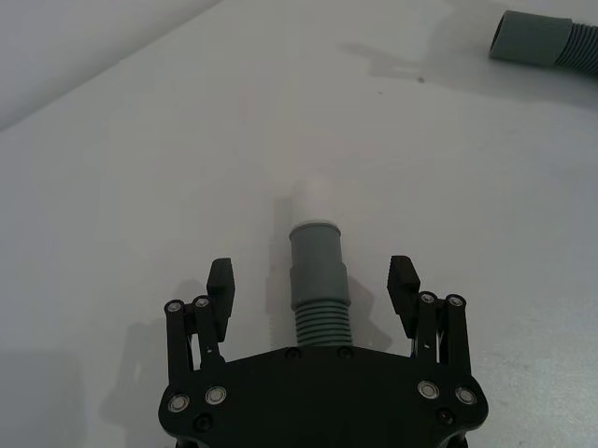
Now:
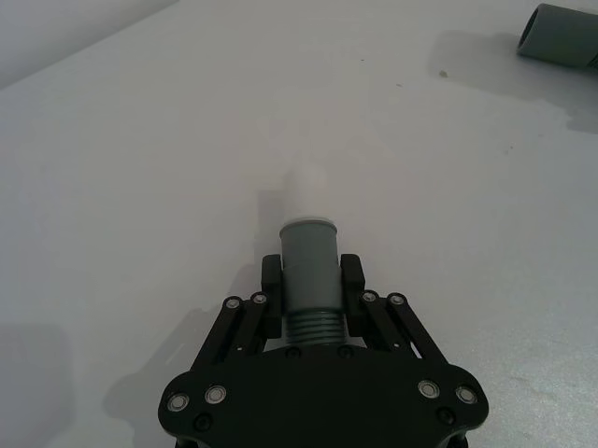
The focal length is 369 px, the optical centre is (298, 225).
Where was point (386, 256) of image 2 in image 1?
[370, 251]
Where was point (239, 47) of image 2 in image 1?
[233, 70]
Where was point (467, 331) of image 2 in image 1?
hidden
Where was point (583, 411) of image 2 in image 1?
[550, 377]
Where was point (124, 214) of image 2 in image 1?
[138, 227]
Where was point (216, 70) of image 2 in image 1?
[212, 93]
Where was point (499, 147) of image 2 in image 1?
[472, 146]
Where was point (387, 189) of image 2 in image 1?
[370, 192]
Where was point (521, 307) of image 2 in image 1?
[494, 289]
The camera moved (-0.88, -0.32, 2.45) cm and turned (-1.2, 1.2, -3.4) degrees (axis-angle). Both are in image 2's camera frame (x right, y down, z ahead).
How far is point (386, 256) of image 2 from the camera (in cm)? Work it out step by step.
Same point in image 1: (370, 251)
Lens distortion: small
Without the rotation = (370, 251) rotated by (1.2, -1.2, 3.4) degrees = (360, 247)
Shift in x = 360 - 386 = -26 px
Pixels from centre = 360 - 298 = 62 px
Depth = (focal length * move right - pixels from centre * move ahead) / shift = (369 * (-0.88) - 62 * 2.45) / (-26) = (-324.72 - 151.9) / (-26) = -476.62 / (-26) = 18.3 cm
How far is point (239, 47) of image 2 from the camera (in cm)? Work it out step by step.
Same point in image 1: (233, 70)
Lens distortion: small
Without the rotation = (233, 70) rotated by (1.2, -1.2, 3.4) degrees = (234, 56)
Shift in y = 56 - 47 = 9 px, too small to triangulate
Depth ~ 28.1 cm
